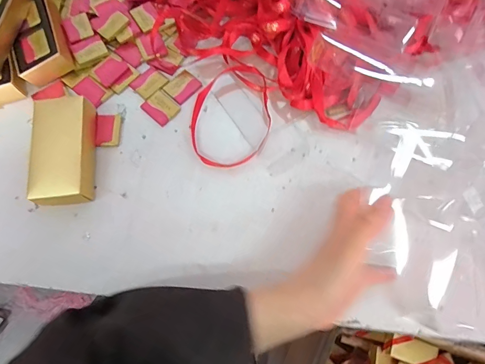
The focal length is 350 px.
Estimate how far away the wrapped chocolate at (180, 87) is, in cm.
42.9
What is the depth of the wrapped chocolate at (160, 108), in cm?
41.7
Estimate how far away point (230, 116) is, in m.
0.400
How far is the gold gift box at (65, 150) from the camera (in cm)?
37.9
